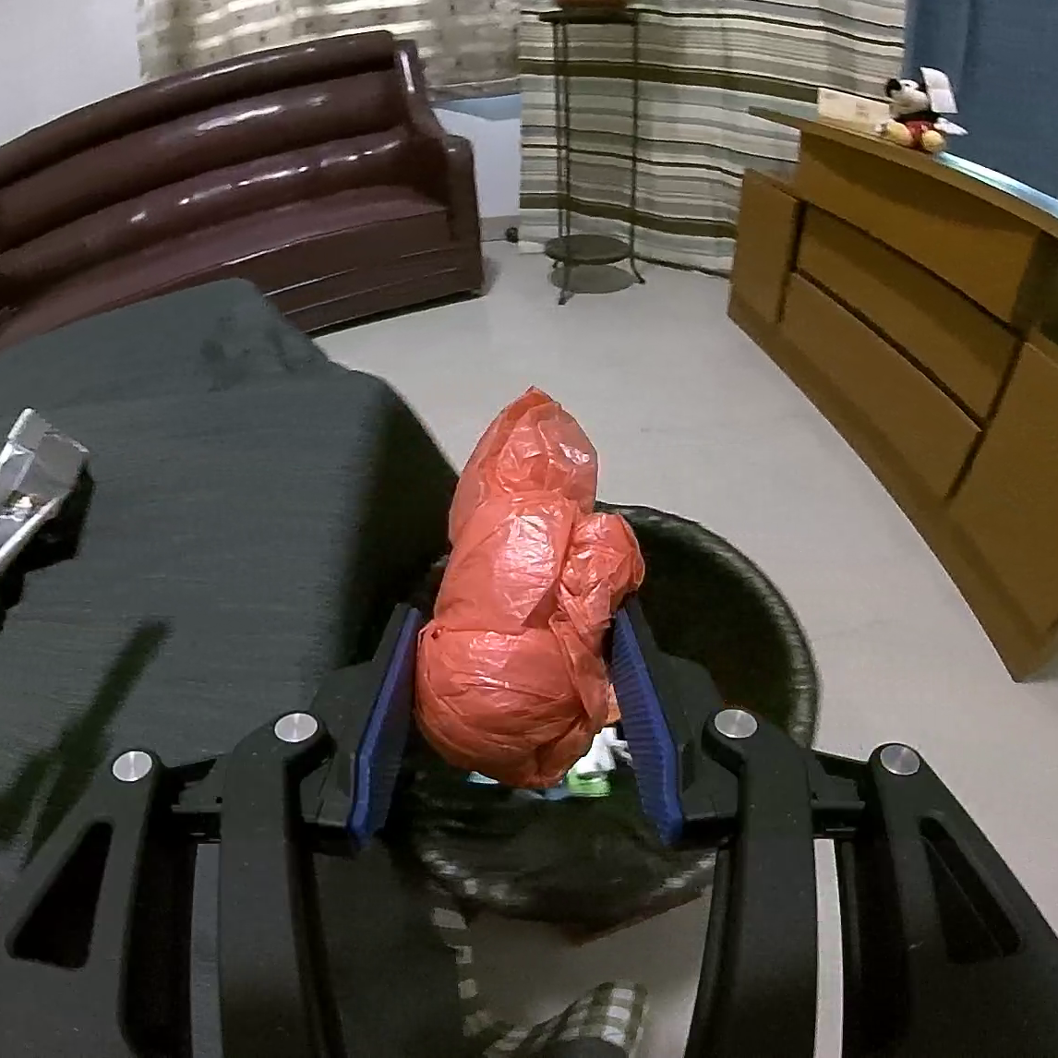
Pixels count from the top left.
[INFO] estimated width of the red plastic bag seen at column 512, row 702: 3.6 centimeters
[INFO] the red plastic bag seen at column 512, row 702 depth estimate: 9.8 centimeters
